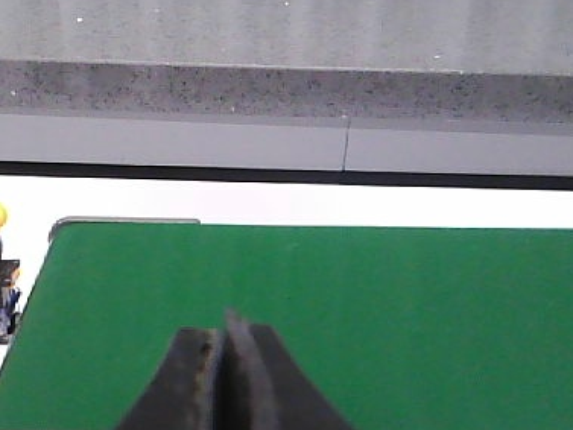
Is the point at <315, 281> nearer to the point the photo was taken from than the point at <227, 114>?
A. Yes
B. No
A
whether the point at <212, 365> is farther from the viewer than the point at <351, 170>
A. No
B. Yes
A
What's the camera's distance to the point at <108, 131>?
A. 57.4 centimeters
B. 88.6 centimeters
C. 37.2 centimeters
A
Which is at less depth: the point at <120, 427> or the point at <408, 55>?
A. the point at <120, 427>
B. the point at <408, 55>
A
Any idea how far the point at <227, 114> is from the point at <315, 281>?
A. 11.9 centimeters
B. 24.2 centimeters
B
what's the real distance the point at <108, 131> to the point at <408, 55>
A. 6.4 centimeters
B. 45.9 centimeters
C. 12.3 centimeters
D. 23.8 centimeters
D
